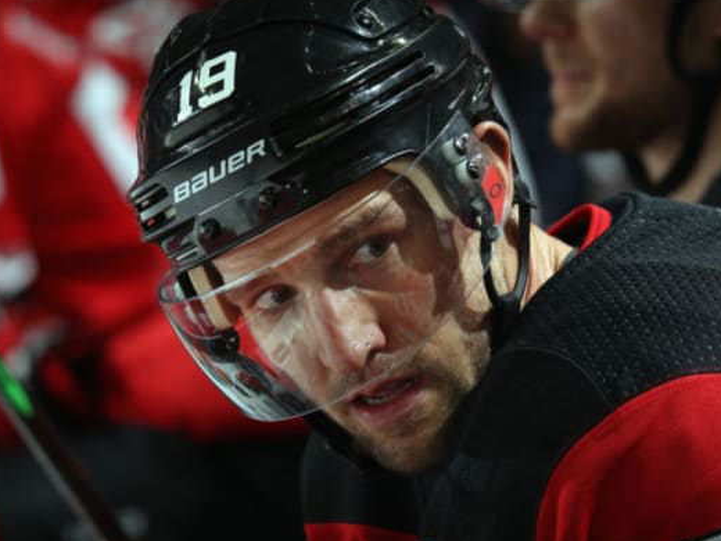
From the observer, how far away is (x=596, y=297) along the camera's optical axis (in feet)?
8.86

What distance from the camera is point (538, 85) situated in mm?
7542

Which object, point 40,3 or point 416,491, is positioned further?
point 40,3

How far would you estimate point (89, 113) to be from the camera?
706cm

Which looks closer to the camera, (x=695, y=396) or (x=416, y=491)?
(x=695, y=396)

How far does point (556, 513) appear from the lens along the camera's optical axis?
2.51m

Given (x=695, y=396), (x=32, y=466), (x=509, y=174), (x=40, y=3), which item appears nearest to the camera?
(x=695, y=396)

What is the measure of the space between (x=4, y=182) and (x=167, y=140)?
3716 mm

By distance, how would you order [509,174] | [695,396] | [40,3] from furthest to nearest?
[40,3] > [509,174] > [695,396]

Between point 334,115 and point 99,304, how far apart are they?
4.07 m

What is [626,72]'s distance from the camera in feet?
15.5

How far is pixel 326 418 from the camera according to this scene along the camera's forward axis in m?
3.05

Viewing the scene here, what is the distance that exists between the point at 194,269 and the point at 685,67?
1873mm

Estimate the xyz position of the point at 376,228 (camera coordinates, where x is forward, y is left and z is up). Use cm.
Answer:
(280, -2, 4)

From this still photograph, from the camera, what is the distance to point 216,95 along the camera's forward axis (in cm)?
277

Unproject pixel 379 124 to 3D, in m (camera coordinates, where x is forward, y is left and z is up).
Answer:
(2.77, -0.02, 0.15)

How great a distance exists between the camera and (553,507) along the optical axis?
2518 millimetres

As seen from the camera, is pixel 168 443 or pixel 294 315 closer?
pixel 294 315

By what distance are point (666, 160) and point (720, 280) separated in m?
2.26

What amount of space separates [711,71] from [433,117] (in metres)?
1.90

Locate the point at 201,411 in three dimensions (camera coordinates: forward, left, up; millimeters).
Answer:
(5348, 308, -273)

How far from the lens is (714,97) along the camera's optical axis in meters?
4.69

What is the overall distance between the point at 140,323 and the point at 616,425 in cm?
337
